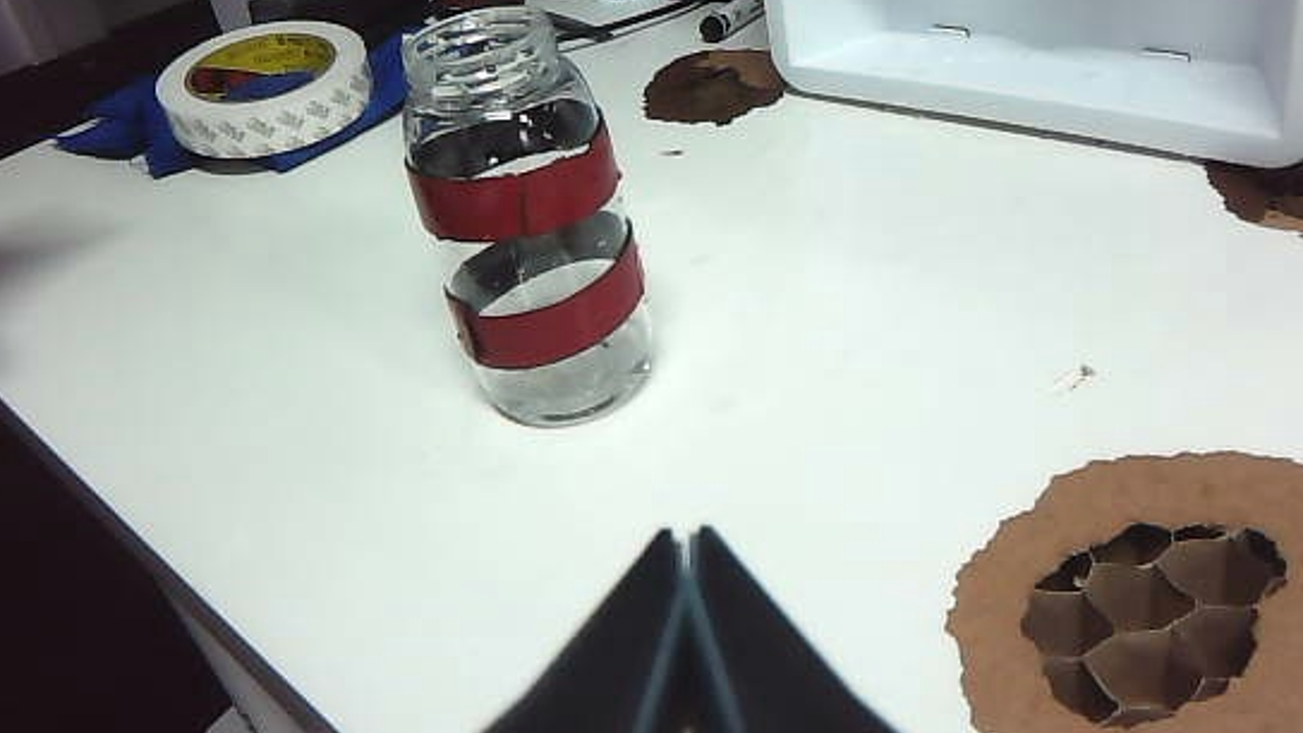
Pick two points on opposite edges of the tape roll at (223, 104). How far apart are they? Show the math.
Real span ~ 10.8 cm
Edges: (165, 112), (366, 67)
Apparent span = sqrt((366 - 165)**2 + (112 - 67)**2) = 206 px
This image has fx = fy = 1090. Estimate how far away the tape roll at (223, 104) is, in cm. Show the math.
Distance = focal length * real span / apparent span = 1090 * 10.8 / 206 = 57.1 cm
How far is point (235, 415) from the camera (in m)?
0.41
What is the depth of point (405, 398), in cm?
39.5
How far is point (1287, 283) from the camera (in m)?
0.36
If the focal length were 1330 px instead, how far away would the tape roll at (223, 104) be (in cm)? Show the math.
Distance = focal length * real span / apparent span = 1330 * 10.8 / 206 = 69.7 cm
